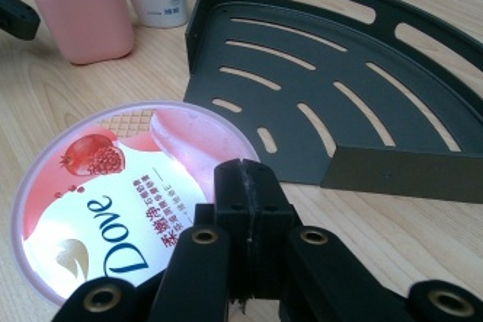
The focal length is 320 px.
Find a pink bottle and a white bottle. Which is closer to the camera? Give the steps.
Pink bottle: at (88, 22), depth ≈ 25.6 cm
White bottle: at (159, 13), depth ≈ 30.5 cm
Compare the depths: 25.6 < 30.5
Closer: pink bottle
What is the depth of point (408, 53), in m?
0.261
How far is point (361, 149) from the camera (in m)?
0.165
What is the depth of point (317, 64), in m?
0.269
